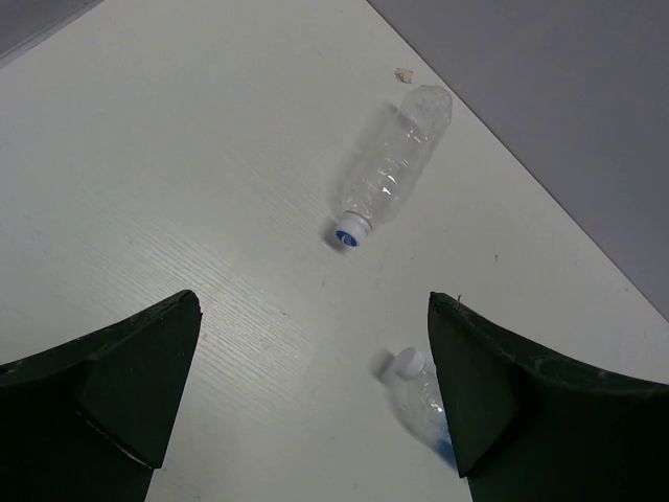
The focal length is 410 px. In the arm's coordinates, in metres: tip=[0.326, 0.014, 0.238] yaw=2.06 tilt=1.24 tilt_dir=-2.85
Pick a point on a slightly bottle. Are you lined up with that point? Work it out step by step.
Slightly bottle: pixel (379, 183)
Going straight down, the gripper lands at: (184, 347)
Offset right in the image ~ 0.188 m
Offset up in the image ~ 0.188 m
Image right, in the arm's axes = (cos(yaw), sin(yaw)) = (cos(2.06), sin(2.06)) = (-0.470, 0.883)
Image up, in the arm's axes = (-sin(yaw), cos(yaw)) = (-0.883, -0.470)
Move = offset right * image right + offset up * image up = 0.188 * (-0.470, 0.883) + 0.188 * (-0.883, -0.470) = (-0.254, 0.078) m
New position = tip + move = (0.326, 0.014) + (-0.254, 0.078) = (0.072, 0.092) m
Distance to move = sqrt((-0.254)**2 + 0.078**2) = 0.266 m
Lined up (within 0.02 m)? 0.266 >= 0.02, so no
